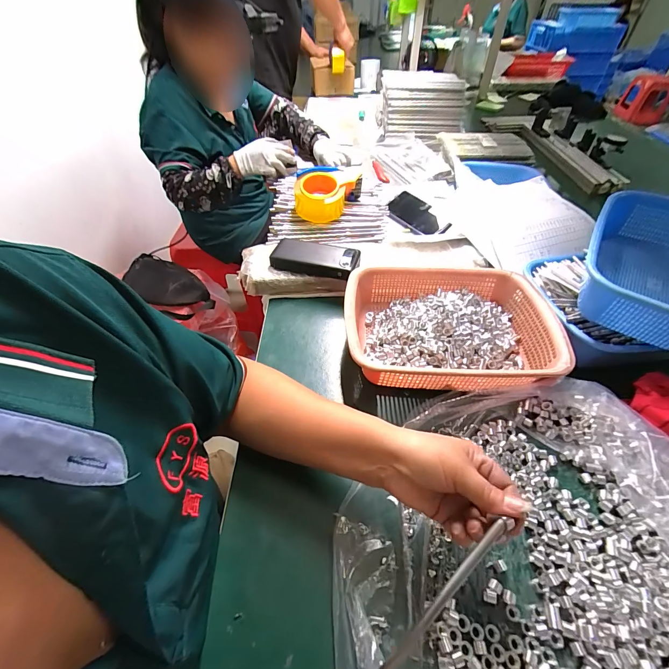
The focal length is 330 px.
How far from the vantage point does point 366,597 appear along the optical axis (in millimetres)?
315

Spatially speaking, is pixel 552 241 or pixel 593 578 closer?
pixel 593 578

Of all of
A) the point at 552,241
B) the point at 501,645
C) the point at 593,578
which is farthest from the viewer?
the point at 552,241

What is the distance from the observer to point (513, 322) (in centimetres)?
53.6

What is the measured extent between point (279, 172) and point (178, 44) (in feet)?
1.098

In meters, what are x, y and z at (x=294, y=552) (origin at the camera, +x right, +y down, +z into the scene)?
(-0.042, 0.226, 0.344)

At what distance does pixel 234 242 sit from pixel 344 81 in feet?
3.015

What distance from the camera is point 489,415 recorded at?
43.2 centimetres

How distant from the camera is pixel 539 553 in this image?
336 mm

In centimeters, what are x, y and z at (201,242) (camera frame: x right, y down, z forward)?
(-41.0, -28.6, 102.3)

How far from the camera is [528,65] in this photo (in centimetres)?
150.2

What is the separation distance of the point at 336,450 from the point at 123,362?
0.206m

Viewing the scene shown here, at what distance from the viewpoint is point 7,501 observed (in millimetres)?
140

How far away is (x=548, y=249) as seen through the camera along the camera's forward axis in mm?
629

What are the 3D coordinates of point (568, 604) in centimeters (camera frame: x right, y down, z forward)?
(21.7, 25.2, 30.8)

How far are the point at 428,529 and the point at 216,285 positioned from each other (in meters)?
0.950

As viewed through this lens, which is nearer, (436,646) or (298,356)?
(436,646)

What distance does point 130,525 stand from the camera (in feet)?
0.551

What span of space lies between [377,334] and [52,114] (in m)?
1.174

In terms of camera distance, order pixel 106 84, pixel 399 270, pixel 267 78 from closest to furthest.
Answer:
pixel 399 270 → pixel 106 84 → pixel 267 78

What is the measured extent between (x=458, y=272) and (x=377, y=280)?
133 millimetres

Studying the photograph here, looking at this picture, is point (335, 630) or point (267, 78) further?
point (267, 78)

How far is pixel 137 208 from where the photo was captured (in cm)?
111.0
